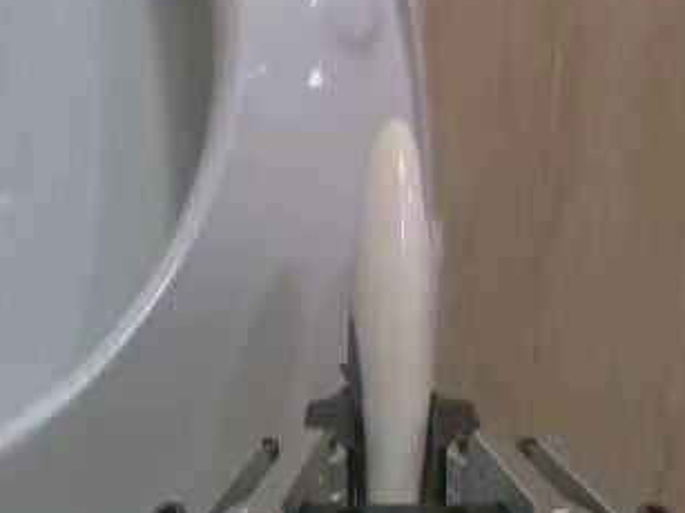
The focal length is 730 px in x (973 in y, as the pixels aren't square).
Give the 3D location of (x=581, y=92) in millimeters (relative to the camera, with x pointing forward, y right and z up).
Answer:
(505, 170, 88)

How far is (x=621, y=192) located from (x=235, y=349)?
33.7cm

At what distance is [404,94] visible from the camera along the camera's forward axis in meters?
0.285

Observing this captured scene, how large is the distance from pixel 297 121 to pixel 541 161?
0.325 m

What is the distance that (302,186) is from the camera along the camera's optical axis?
9.65 inches

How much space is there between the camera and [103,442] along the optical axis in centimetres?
20.3

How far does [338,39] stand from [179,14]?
0.189 ft

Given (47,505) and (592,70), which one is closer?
(47,505)

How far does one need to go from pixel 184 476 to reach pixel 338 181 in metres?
0.090

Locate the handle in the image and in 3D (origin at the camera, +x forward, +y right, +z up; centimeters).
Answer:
(393, 297), at (17.3, 1.2, -0.7)

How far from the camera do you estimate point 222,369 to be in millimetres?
227

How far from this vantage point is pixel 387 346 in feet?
0.563

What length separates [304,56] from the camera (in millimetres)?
255

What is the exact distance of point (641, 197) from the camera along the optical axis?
1.537ft

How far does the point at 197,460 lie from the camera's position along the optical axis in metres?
0.225

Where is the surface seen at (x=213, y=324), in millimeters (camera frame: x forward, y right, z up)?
(223, -39, -15)
